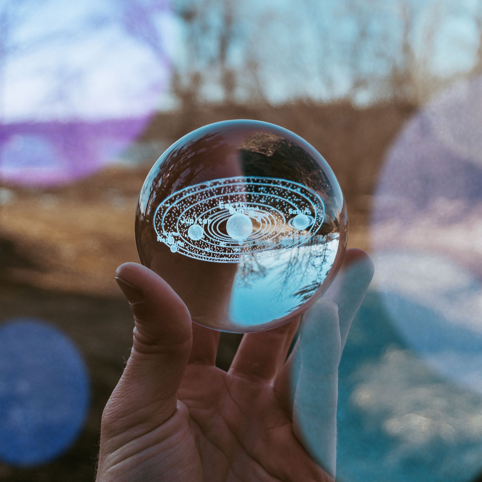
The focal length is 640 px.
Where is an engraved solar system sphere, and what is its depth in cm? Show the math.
Pixel: (242, 224)
Edge pixels: (174, 143), (309, 305)
Size in the image = sqrt((309 - 174)^2 + (305 - 143)^2) = 211 px
Actual size ≈ 7.9 cm
Distance from the camera = focal length * actual size / size in the image = 640 * 7.9 / 211 = 24.0 cm
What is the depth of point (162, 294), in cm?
23.2
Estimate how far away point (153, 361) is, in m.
0.245
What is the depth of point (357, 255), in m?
0.274
